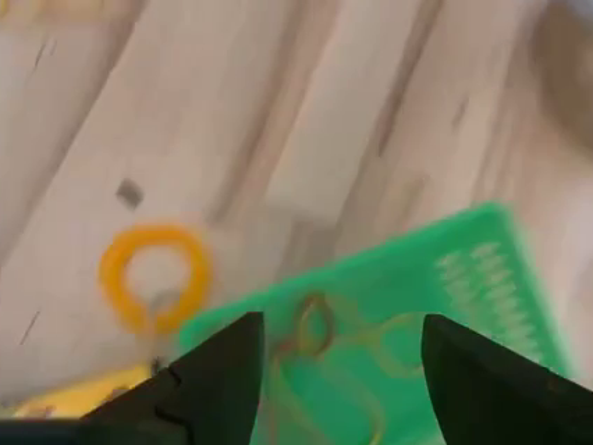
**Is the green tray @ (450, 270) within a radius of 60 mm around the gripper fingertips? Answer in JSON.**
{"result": false}

